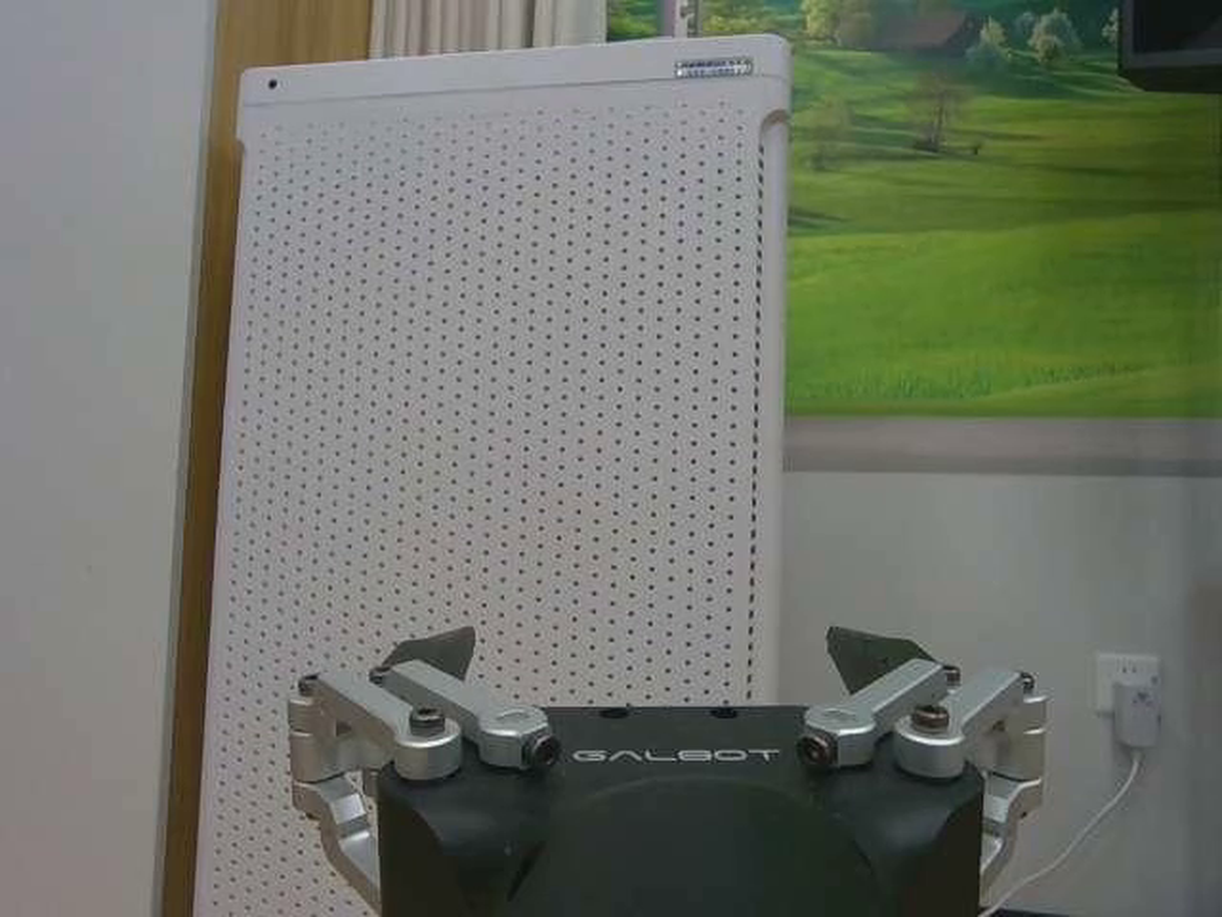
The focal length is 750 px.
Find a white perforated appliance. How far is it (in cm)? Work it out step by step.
Position in the image: (506, 354)
Endpoints: (224, 470), (779, 484)
Size in the image = sqrt((779 - 224)^2 + (484 - 470)^2) = 555 px
Actual size: about 53.6 cm
Depth = focal length * actual size / size in the image = 750 * 53.6 / 555 = 72.4 cm
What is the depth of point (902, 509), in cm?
113.2
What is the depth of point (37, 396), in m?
0.807
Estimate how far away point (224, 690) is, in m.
0.723
